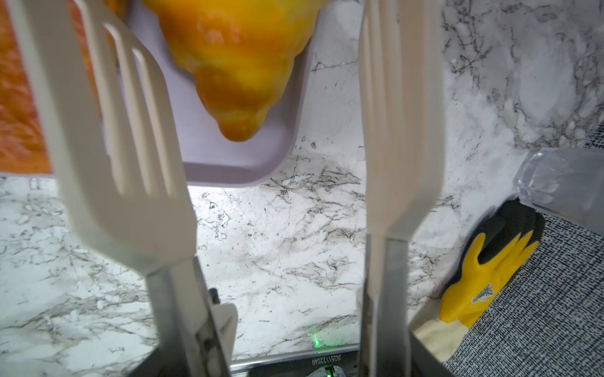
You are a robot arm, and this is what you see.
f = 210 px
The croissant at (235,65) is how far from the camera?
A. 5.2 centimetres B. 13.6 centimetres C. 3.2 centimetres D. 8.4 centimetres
D
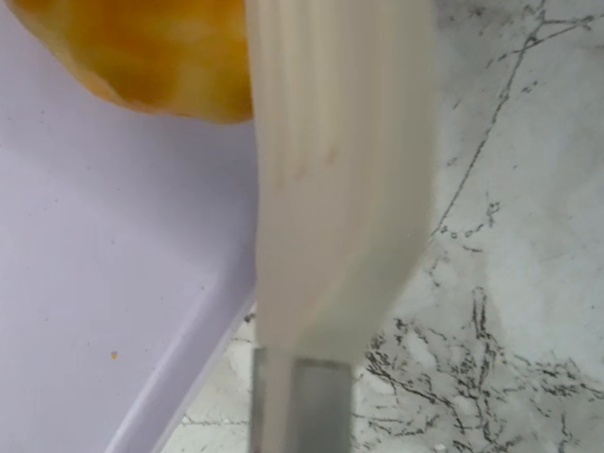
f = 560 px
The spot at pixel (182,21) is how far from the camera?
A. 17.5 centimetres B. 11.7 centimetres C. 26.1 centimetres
B
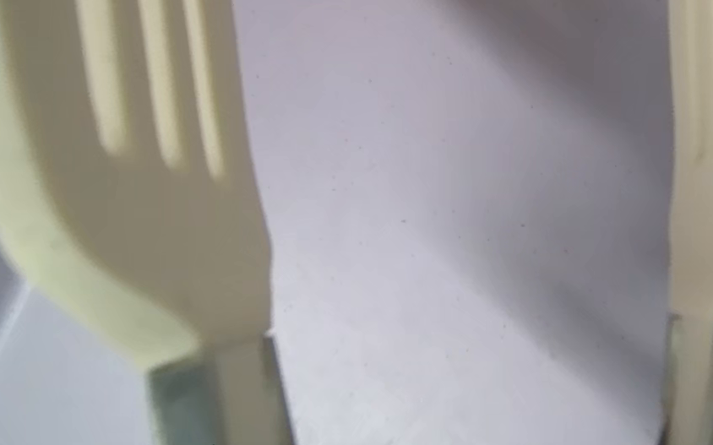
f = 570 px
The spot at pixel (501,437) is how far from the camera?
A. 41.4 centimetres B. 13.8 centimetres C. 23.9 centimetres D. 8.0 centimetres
B
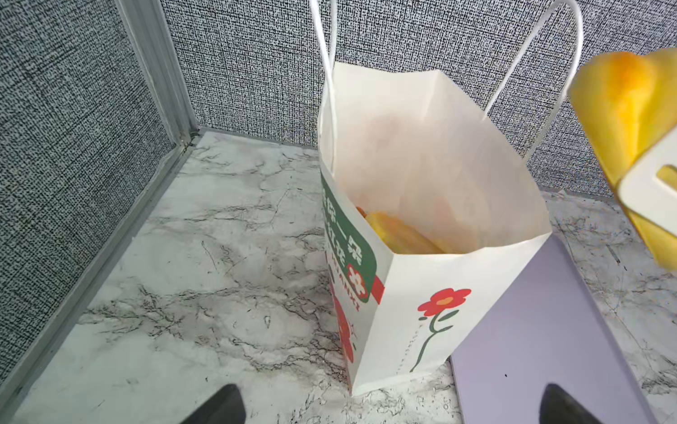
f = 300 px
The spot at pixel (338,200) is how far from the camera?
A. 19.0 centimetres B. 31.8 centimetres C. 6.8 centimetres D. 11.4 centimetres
A
